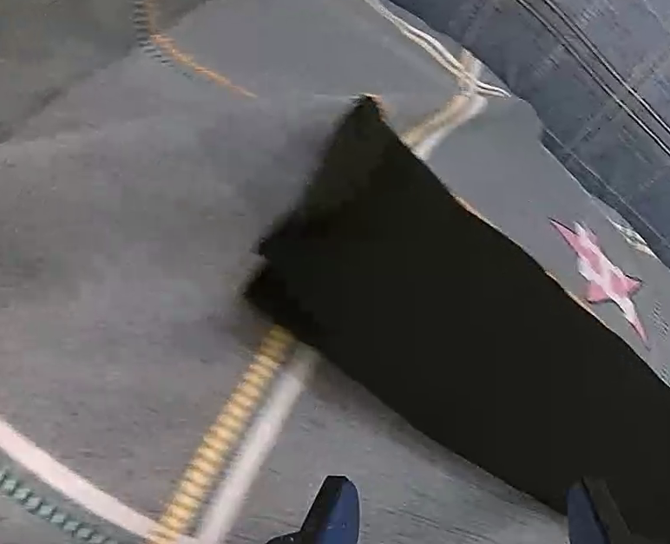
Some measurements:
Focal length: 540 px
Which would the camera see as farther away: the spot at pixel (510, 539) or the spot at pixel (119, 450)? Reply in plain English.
Between the spot at pixel (510, 539) and the spot at pixel (119, 450), the greater distance from the camera belongs to the spot at pixel (510, 539).
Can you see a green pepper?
No
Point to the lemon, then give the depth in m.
This image doesn't seem to have a lemon in it.
